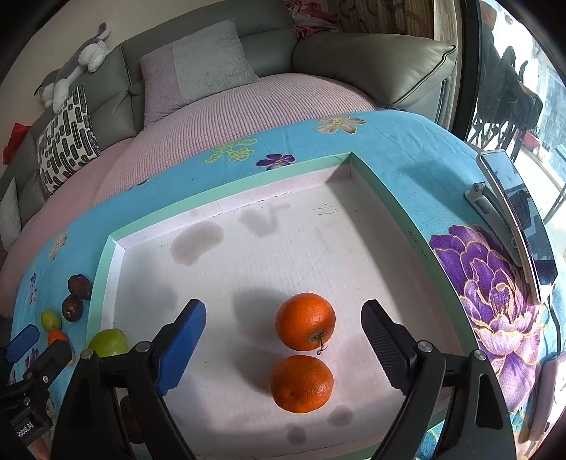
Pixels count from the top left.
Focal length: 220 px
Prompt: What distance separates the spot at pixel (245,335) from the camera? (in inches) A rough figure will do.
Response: 6in.

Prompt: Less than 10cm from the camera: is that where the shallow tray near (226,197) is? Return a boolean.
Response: False

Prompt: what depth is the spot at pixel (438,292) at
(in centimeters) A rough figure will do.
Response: 12cm.

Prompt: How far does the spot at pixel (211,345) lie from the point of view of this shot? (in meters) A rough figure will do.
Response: 0.14m.

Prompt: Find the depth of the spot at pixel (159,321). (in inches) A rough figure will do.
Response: 6in.

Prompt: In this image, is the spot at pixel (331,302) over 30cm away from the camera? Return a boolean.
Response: False

